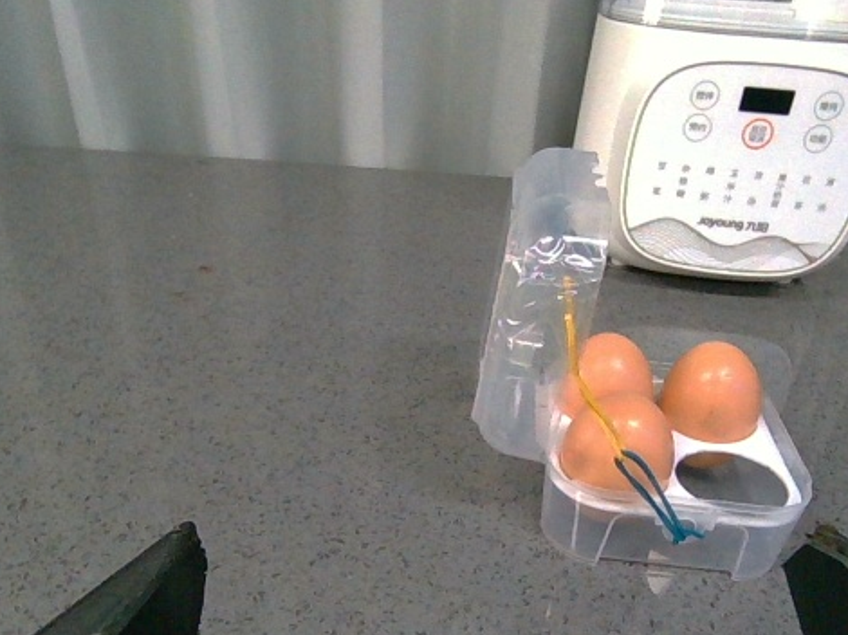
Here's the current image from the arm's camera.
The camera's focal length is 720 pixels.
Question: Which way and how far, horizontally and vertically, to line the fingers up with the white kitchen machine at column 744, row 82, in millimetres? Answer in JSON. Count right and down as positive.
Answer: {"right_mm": 186, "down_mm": -19}

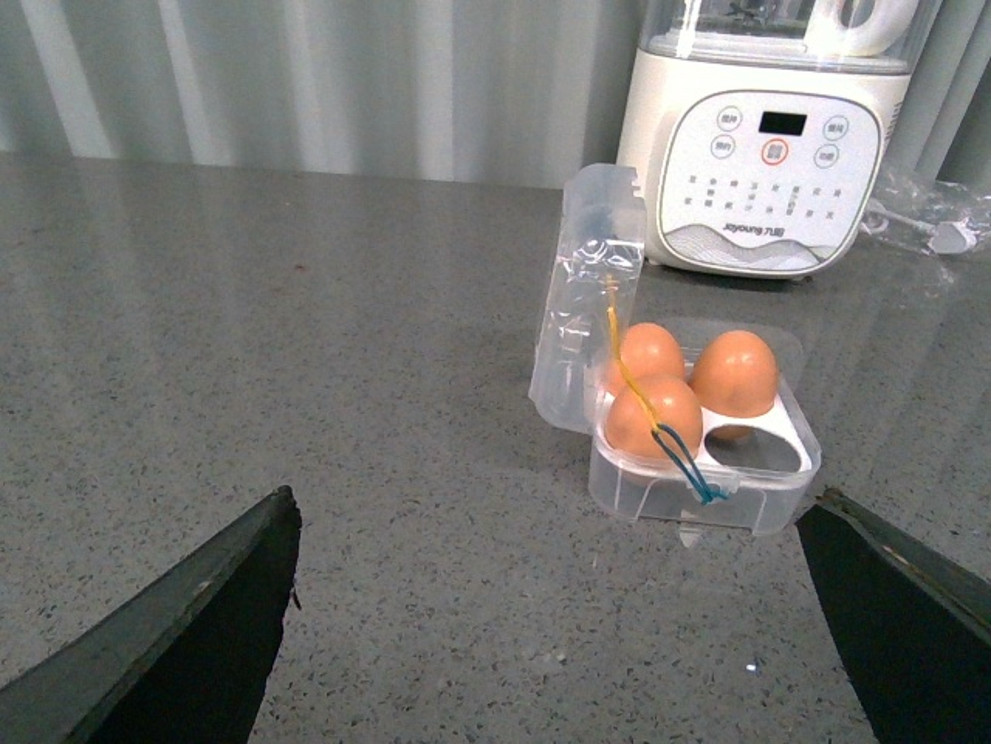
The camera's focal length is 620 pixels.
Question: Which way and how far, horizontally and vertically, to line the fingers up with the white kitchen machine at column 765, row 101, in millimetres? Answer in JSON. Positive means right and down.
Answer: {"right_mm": 187, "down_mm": -23}

